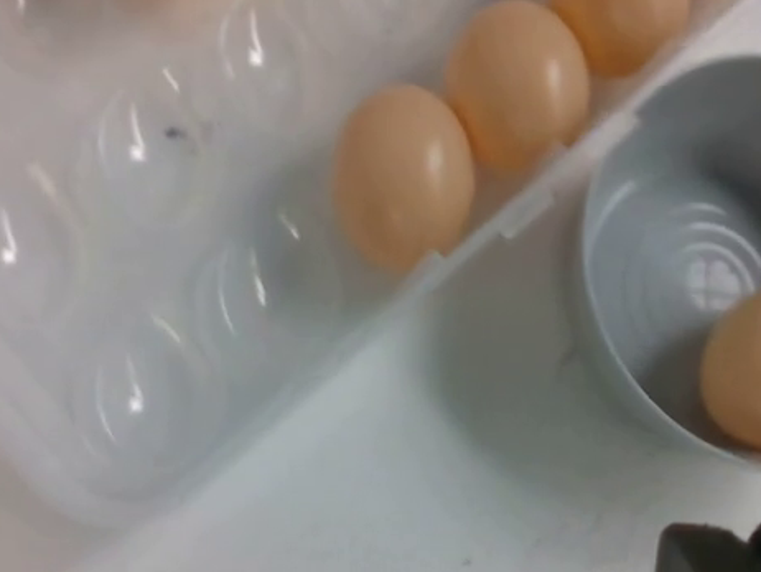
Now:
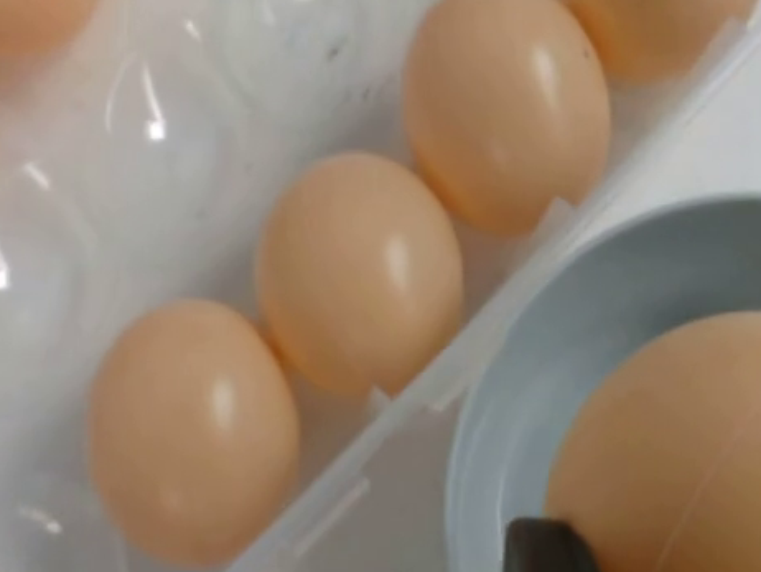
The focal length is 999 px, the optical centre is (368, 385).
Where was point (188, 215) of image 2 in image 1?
[389, 37]
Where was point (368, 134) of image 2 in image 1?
out of view
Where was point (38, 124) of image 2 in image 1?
out of view
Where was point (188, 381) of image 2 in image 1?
[418, 135]
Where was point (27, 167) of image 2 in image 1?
out of view
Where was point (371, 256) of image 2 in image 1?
[540, 68]
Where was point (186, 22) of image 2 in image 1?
out of view
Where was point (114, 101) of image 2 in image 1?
out of view
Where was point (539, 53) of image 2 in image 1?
out of view
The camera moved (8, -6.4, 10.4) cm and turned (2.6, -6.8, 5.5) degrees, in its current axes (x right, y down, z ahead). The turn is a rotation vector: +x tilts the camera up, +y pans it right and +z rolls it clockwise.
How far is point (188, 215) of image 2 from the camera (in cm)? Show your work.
In image 1: (389, 37)
Lens distortion: small
Without the rotation = (389, 37) rotated by (-2.6, 6.8, -5.5) degrees = (476, 79)
Parallax in x = 476 - 188 = 288 px
Pixels from centre = 476 - 368 = 108 px
Depth = (focal length * move right - pixels from centre * move ahead) / parallax = (999 * 8 - 108 * 10.4) / 288 = (7992 - 1123.2) / 288 = 6868.8 / 288 = 23.9 cm
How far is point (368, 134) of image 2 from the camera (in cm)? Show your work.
In image 1: out of view, so can't triangulate
Estimated depth ~ 24.2 cm
